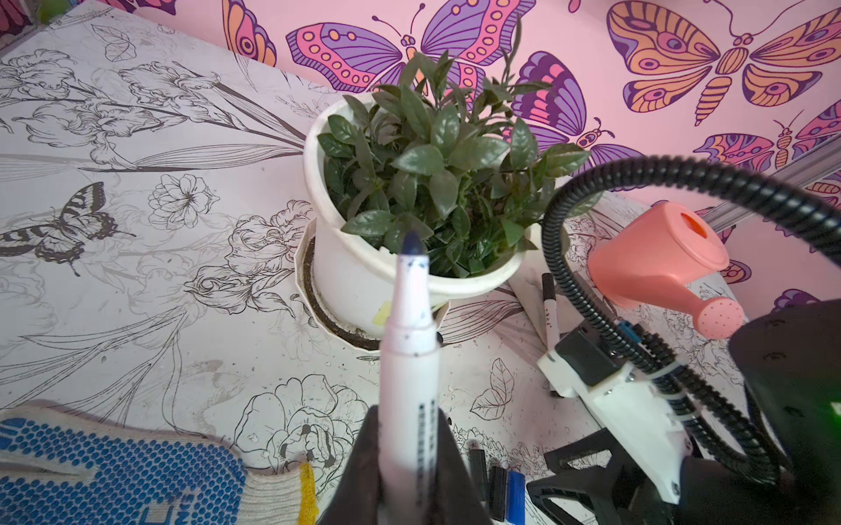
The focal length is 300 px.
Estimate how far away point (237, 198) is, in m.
0.307
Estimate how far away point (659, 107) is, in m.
0.477
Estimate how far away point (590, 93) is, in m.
0.465
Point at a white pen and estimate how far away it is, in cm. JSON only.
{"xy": [410, 351], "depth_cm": 6.0}
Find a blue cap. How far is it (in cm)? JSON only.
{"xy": [518, 485], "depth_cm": 25.0}
